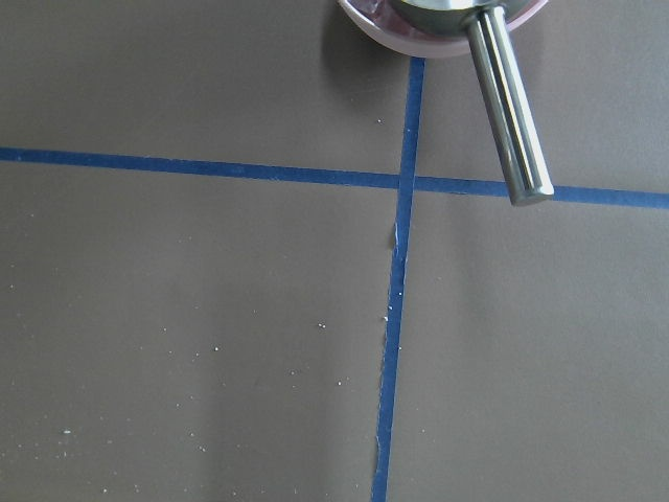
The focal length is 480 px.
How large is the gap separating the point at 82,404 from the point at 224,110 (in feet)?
0.79

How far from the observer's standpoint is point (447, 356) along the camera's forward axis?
13.03 inches

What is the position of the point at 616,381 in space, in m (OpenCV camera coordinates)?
(0.186, 0.088, 0.321)

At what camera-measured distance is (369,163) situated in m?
0.34

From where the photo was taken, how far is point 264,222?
34.4 centimetres

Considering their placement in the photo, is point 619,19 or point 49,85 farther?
point 49,85

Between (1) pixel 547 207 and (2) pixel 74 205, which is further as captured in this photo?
(2) pixel 74 205

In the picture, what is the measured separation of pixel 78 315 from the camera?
357 mm

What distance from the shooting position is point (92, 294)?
356 mm

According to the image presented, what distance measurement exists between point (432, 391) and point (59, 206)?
11.90 inches

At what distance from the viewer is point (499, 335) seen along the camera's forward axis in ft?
1.08

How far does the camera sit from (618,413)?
0.32m

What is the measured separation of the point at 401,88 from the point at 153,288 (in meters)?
0.23

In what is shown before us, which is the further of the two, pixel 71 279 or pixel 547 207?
pixel 71 279

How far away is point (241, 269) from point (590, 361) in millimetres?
245

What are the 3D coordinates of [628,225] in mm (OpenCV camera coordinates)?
(195, -16, 321)

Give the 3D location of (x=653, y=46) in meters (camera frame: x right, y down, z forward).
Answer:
(0.212, -0.135, 0.320)

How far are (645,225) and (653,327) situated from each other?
68mm

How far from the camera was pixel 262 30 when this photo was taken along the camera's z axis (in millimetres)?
345

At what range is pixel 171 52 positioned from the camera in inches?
13.83

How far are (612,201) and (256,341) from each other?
0.26 metres
